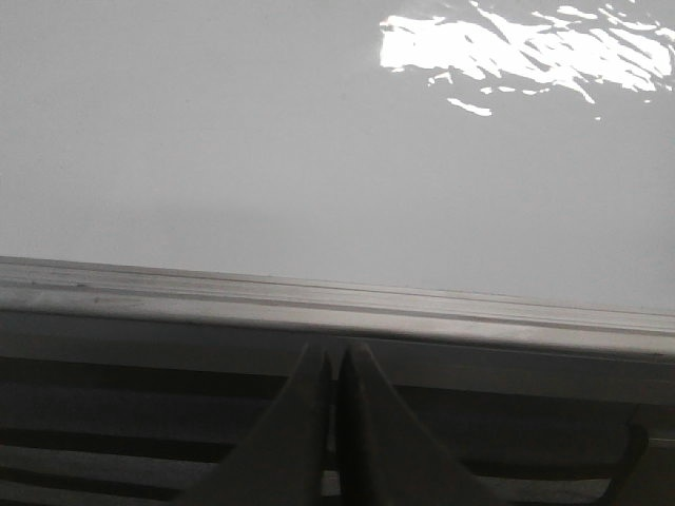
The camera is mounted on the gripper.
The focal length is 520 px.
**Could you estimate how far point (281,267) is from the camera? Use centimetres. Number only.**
20.6

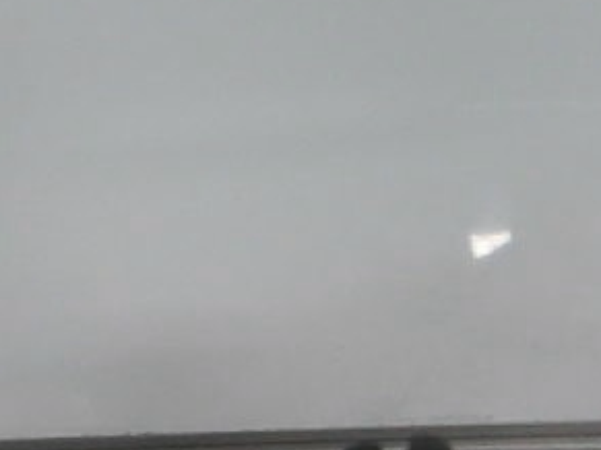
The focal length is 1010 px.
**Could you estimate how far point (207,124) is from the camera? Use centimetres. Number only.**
19.4

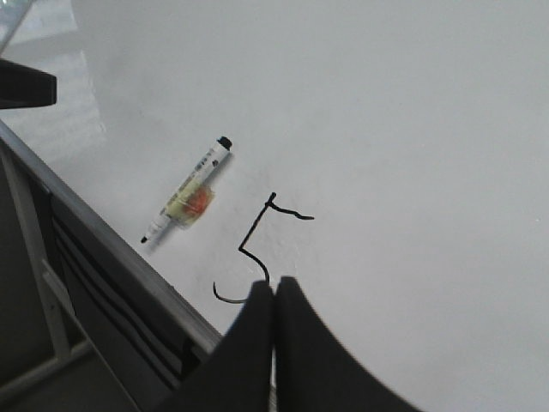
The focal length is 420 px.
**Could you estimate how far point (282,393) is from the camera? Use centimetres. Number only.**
8.9

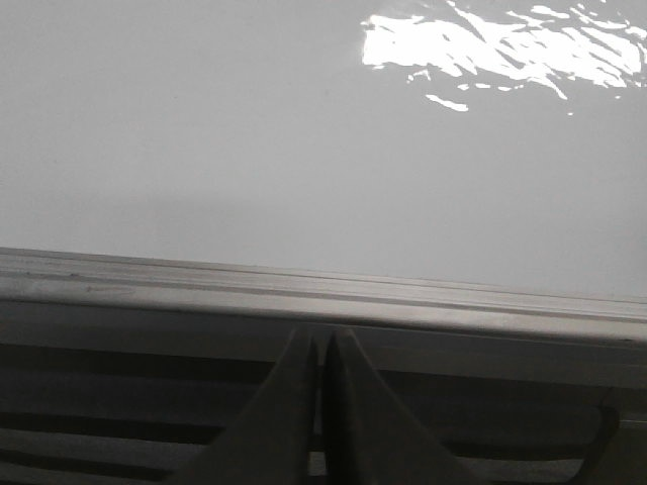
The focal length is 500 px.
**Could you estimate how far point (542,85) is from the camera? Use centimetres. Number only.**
21.8

